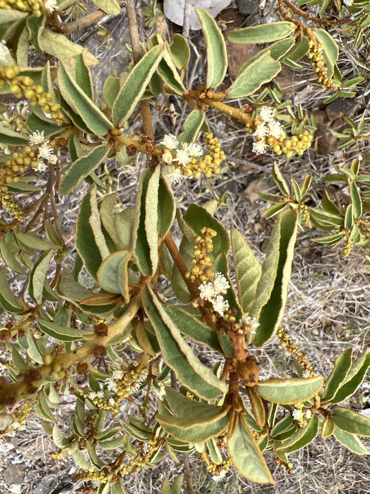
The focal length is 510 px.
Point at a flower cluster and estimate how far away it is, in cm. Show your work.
Position in the image: (191, 158)
Edges: (161, 158), (225, 157)
Span in pixels = √((225 - 161)² + (158 - 157)²) = 64 px
Physical span ≈ 3.0 cm
Depth = focal length × physical span / span in pixels = 510 × 3.0 / 64 = 23.9 cm
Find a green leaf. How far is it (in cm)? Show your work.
Position in the image: (275, 277)
Edges: (260, 346), (289, 209)
Span in pixels = √((289 - 260)² + (346 - 209)²) = 140 px
Physical span ≈ 6.1 cm
Depth = focal length × physical span / span in pixels = 510 × 6.1 / 140 = 22.2 cm
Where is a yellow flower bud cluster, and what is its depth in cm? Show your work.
Position in the image: (202, 256)
Edges: (199, 280), (207, 228)
Span in pixels = √((207 - 199)² + (280 - 228)²) = 53 px
Physical span ≈ 2.5 cm
Depth = focal length × physical span / span in pixels = 510 × 2.5 / 53 = 24.1 cm
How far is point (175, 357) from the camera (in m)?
0.21
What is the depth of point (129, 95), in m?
0.24
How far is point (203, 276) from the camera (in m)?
0.23
